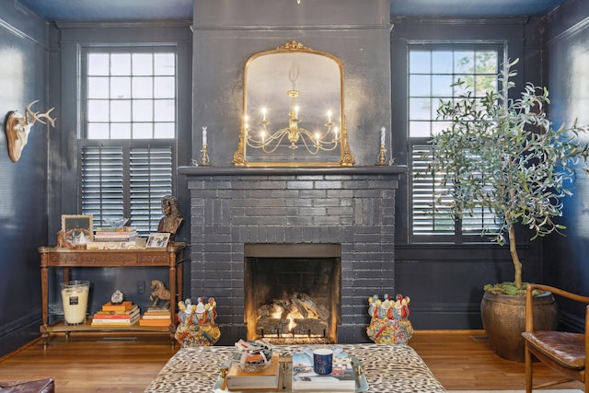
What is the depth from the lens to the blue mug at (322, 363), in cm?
187.4
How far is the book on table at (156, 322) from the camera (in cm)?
384.4
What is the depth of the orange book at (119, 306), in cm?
391.0
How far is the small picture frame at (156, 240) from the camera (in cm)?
392.0
